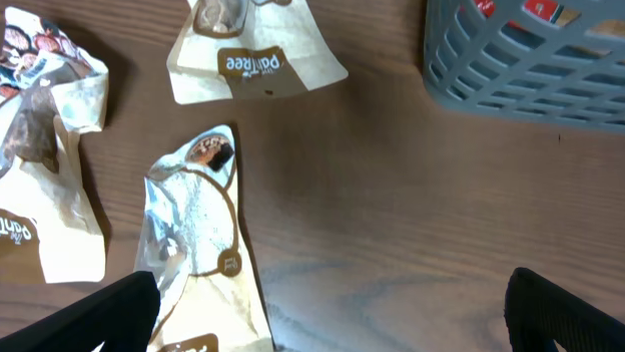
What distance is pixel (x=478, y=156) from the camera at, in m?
Roughly 0.311 meters from the viewpoint.
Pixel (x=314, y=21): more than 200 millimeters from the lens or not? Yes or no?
yes
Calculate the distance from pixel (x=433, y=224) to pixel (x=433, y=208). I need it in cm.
The distance is about 1.5 centimeters.
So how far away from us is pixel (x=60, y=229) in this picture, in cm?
26.1 centimeters from the camera.
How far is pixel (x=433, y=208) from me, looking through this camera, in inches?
11.9 inches.
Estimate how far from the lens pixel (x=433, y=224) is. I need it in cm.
Close to 30.0 centimeters.
